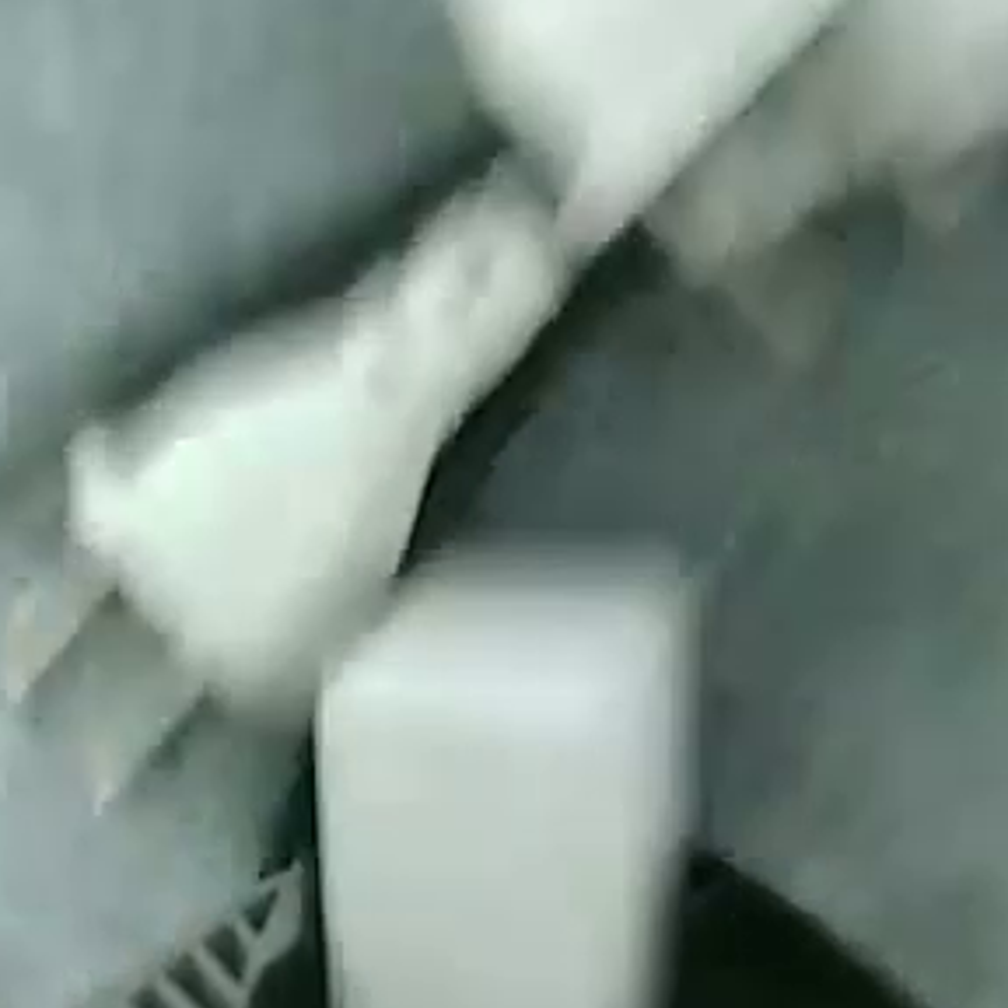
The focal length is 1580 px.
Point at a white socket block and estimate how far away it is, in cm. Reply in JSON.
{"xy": [505, 729], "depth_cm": 10.6}
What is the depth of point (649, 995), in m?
0.111
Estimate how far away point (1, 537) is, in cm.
12.5
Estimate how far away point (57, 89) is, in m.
0.118
